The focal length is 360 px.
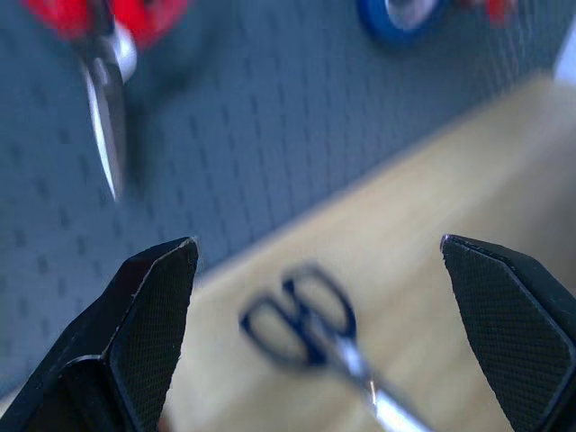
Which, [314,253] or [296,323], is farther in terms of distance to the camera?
[314,253]

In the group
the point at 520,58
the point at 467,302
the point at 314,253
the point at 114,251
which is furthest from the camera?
the point at 520,58

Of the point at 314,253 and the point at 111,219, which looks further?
the point at 314,253

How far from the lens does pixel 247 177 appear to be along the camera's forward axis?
0.30 meters

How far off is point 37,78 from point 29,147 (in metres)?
0.04

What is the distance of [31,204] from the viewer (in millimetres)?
210

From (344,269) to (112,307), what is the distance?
0.840ft

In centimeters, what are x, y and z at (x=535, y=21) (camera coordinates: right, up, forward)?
(32.3, 25.8, 45.7)

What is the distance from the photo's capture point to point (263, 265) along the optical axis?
32.0 cm

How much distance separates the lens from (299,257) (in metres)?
0.32

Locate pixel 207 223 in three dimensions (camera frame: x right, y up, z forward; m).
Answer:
(-0.068, -0.005, 0.303)

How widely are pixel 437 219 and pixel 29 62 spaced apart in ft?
1.08

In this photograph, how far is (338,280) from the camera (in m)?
0.30

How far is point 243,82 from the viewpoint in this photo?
252 mm

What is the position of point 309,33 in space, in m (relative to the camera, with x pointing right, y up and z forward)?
(0.016, 0.138, 0.264)

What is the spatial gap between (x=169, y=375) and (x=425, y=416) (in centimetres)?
19.6

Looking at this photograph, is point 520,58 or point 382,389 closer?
point 382,389

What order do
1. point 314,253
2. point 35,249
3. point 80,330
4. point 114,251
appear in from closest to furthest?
point 80,330 < point 35,249 < point 114,251 < point 314,253

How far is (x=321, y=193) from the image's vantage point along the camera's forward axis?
1.232 ft

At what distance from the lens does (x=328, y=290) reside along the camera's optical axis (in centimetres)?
29.2

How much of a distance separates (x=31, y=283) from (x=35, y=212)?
5.7cm

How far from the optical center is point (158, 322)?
0.247 feet

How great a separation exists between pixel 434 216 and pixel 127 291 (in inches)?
12.82
